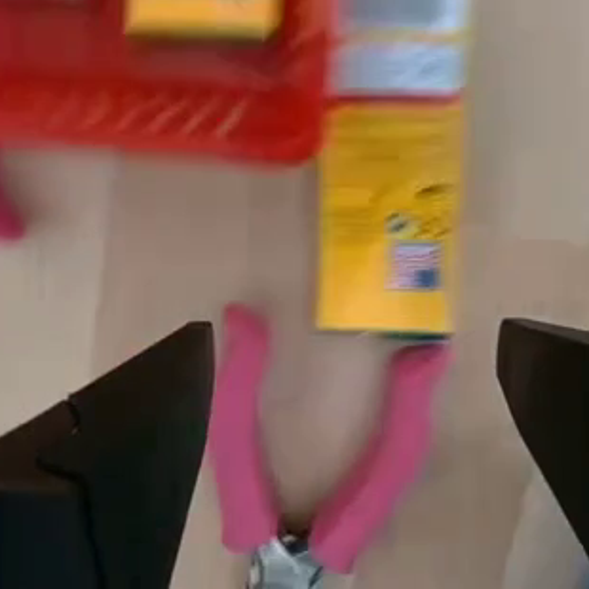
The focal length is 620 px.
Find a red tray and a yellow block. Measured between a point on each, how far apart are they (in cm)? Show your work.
Red tray: at (18, 40), depth ≈ 15.6 cm
Yellow block: at (394, 151), depth ≈ 15.9 cm
Offset in the image plane ≈ 10.0 cm
Depth offset = 15.9 - 15.6 = 0.3 cm
Total distance = √(offset in the image plane² + depth offset²) = √(10.0² + 0.3²) = 10.0 cm
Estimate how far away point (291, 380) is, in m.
0.185
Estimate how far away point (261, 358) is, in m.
0.179
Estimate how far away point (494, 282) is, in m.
0.178
